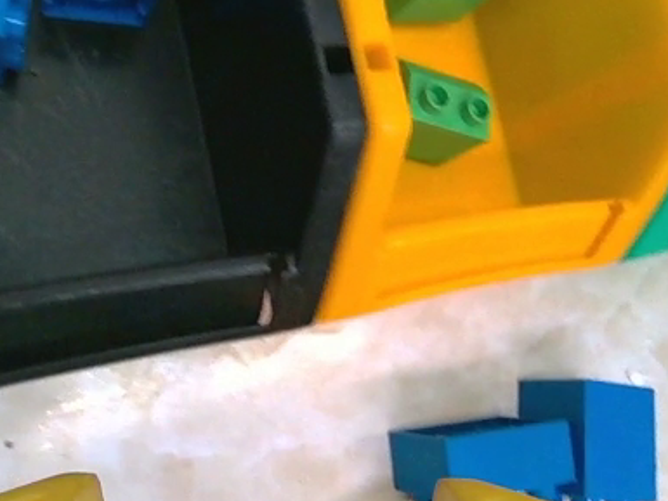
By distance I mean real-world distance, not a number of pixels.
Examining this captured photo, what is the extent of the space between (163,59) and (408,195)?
97mm

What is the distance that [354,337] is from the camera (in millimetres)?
232

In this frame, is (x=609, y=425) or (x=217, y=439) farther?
(x=609, y=425)

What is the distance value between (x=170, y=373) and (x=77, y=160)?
0.07 metres

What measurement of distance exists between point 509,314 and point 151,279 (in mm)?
152

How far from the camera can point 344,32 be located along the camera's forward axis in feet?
0.51

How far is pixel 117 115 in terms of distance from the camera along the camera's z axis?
0.20 m

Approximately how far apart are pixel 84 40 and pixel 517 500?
18.2 cm

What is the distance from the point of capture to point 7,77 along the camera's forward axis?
0.19 meters

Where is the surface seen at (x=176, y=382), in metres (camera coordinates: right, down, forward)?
(-0.047, 0.040, 0.201)

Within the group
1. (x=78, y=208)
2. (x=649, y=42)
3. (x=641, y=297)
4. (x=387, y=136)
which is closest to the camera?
(x=387, y=136)

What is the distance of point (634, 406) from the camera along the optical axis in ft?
0.79

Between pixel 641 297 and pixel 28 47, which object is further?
pixel 641 297

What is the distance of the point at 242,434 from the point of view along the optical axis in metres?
0.21

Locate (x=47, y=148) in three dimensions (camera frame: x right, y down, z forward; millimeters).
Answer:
(-84, -30, 193)

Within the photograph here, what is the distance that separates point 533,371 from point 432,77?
11.7cm

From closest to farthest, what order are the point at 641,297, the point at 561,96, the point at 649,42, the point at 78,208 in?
the point at 78,208
the point at 649,42
the point at 561,96
the point at 641,297

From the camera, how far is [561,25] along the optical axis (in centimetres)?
24.4

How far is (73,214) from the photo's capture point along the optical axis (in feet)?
0.64

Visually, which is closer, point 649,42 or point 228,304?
point 228,304

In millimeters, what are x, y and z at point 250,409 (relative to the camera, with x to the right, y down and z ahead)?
(-26, 50, 210)

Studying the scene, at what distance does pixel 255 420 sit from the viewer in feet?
0.69
